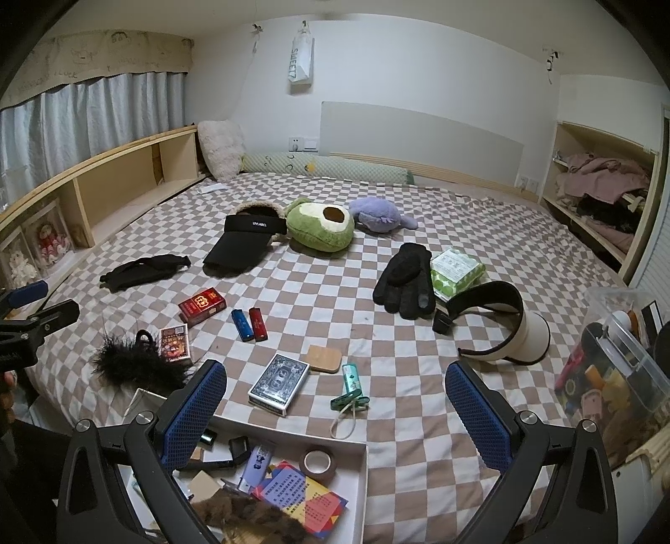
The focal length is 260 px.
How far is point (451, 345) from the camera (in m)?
0.423
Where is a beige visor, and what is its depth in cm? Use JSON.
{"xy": [498, 327], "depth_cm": 45.8}
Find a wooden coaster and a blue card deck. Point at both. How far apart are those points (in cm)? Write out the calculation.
Wooden coaster: pixel (325, 358), depth ≈ 39.2 cm
Blue card deck: pixel (279, 383), depth ≈ 33.7 cm
Difference across the image ≈ 6.7 cm
Depth difference = 39.2 - 33.7 = 5.5 cm
Straight-line distance = √(difference across the image² + depth difference²) = √(6.7² + 5.5²) = 8.7 cm
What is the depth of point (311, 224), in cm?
61.3
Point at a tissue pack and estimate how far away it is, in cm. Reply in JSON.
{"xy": [457, 270], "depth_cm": 53.4}
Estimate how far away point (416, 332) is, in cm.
45.0
